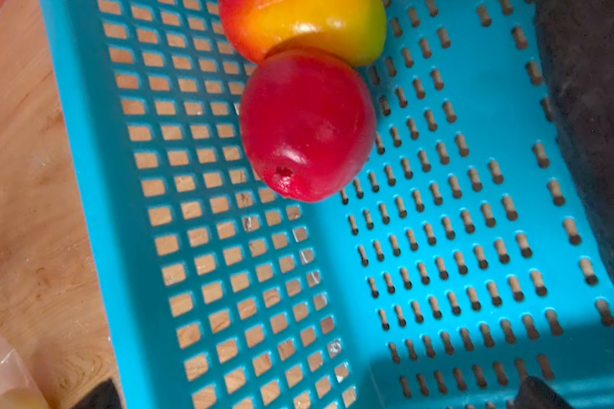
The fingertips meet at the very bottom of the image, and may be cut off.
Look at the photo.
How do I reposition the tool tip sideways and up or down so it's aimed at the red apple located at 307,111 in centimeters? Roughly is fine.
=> left 0 / up 3
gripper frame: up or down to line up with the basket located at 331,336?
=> down
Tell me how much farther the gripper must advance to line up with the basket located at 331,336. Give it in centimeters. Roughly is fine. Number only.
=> 8
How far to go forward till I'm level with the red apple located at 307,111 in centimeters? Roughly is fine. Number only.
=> 9
